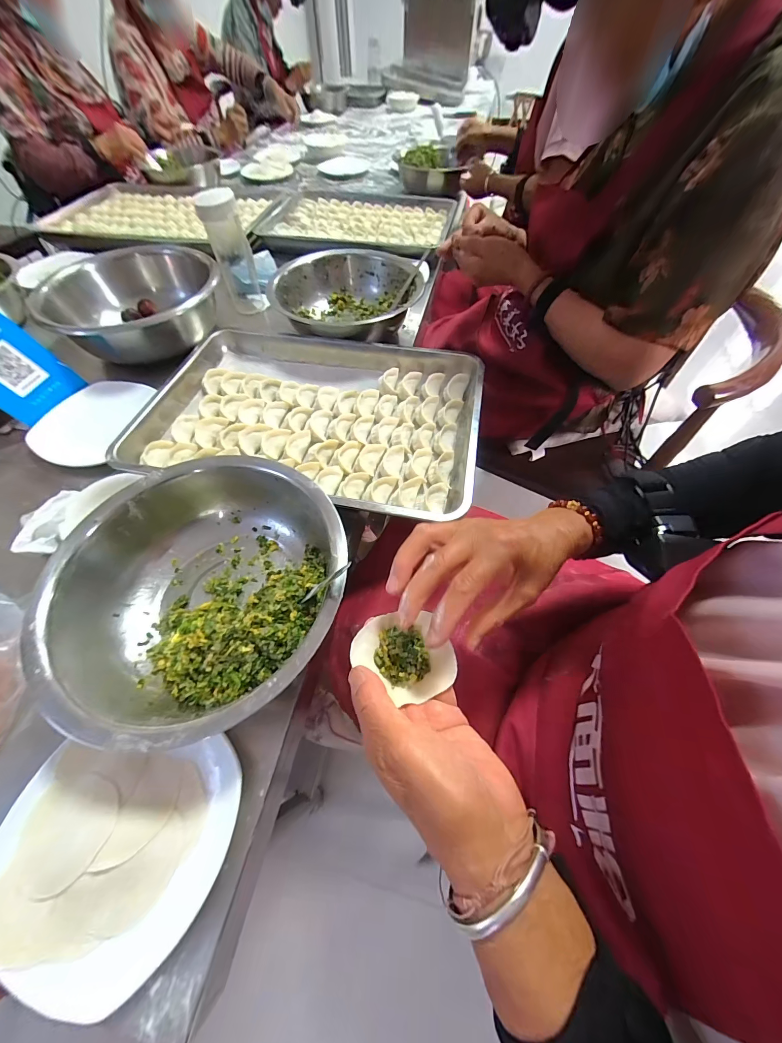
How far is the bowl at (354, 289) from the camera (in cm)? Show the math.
Edges: (270, 283), (420, 295)
Actual size ~ 29.5 cm
Size in the image = sqrt((420 - 270)**2 + (295 - 283)**2) = 150 px
Focal length ~ 340 px
Distance from the camera = focal length * actual size / size in the image = 340 * 29.5 / 150 = 66.9 cm
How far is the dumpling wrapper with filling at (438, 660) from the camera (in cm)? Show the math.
Edges: (349, 659), (456, 660)
Actual size ~ 7.8 cm
Size in the image = sqrt((456 - 349)**2 + (660 - 659)**2) = 107 px
Distance from the camera = focal length * actual size / size in the image = 340 * 7.8 / 107 = 24.8 cm
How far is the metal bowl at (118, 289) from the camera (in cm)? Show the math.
Edges: (27, 303), (218, 280)
Actual size ~ 36.1 cm
Size in the image = sqrt((218 - 27)**2 + (303 - 280)**2) = 192 px
Distance from the camera = focal length * actual size / size in the image = 340 * 36.1 / 192 = 63.9 cm
